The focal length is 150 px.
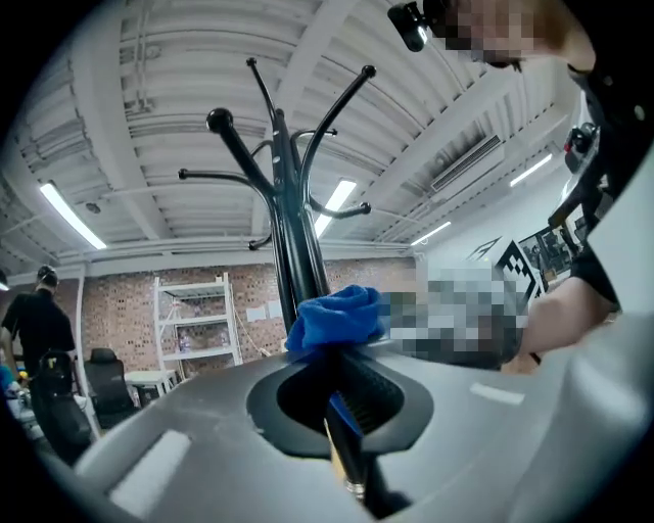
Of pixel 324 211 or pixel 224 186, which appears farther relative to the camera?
pixel 224 186

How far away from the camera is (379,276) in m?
4.06

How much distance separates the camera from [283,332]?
246.7 cm

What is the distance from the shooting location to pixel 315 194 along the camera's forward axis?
2.25 metres

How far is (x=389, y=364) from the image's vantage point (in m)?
0.08

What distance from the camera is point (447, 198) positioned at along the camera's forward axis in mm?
2491

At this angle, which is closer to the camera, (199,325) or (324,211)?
(324,211)

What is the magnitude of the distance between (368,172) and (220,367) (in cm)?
371.2

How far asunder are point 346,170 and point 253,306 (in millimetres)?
2569

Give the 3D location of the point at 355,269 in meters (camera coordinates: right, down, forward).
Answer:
(0.524, 0.037, 3.736)

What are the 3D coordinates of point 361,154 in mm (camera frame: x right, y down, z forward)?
(357, -1468, 1720)

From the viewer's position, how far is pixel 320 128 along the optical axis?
0.16 metres

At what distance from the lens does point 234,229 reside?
8.088 ft

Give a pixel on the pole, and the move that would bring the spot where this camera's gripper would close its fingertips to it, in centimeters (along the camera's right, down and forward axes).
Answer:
(297,245), offset (-4.6, -7.7, 4.9)

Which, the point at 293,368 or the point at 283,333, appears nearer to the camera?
the point at 293,368

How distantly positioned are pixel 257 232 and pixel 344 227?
5.413 feet

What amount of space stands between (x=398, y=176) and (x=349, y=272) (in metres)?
2.29

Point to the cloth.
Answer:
[334, 319]

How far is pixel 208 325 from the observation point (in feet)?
6.31
